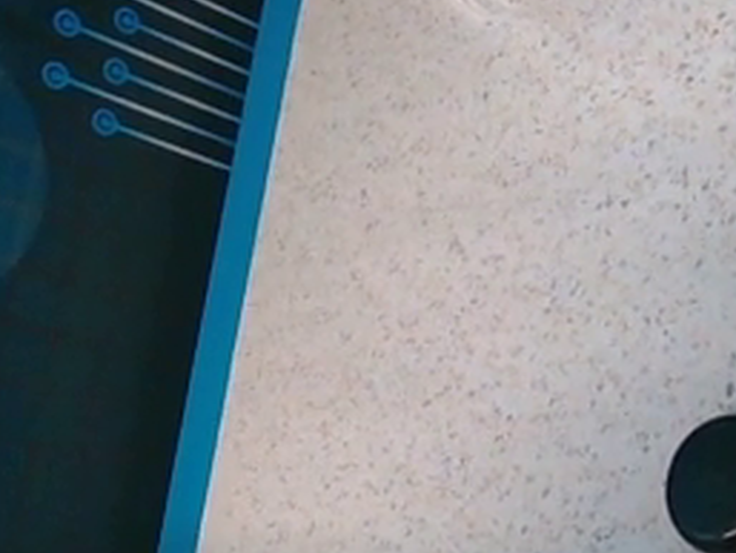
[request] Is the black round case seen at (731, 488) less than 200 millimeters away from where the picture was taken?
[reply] no
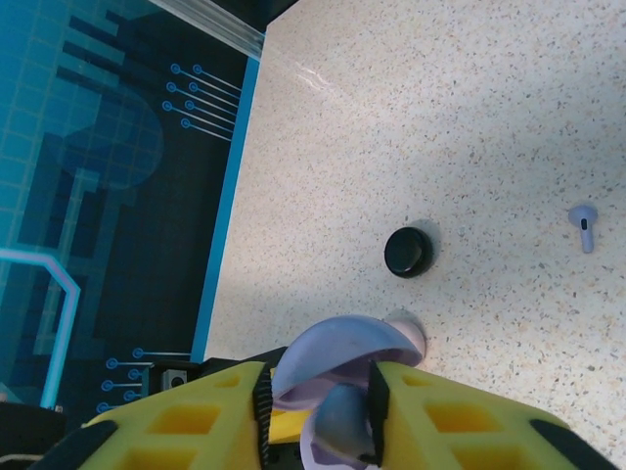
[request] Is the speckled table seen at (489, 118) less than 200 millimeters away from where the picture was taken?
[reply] no
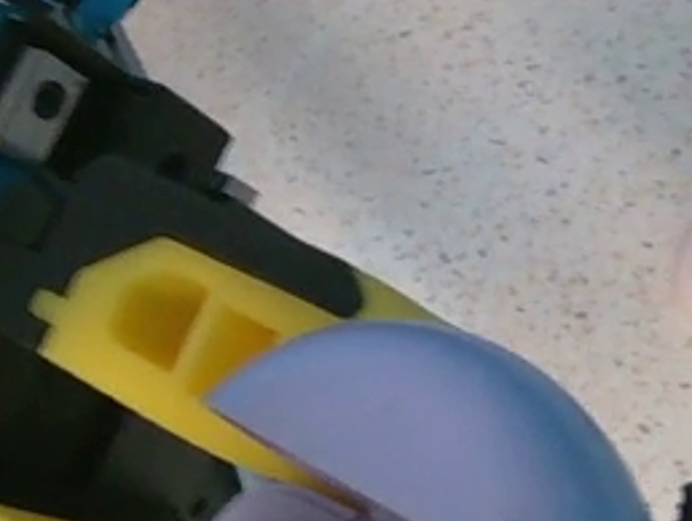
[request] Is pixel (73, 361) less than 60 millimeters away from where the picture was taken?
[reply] no
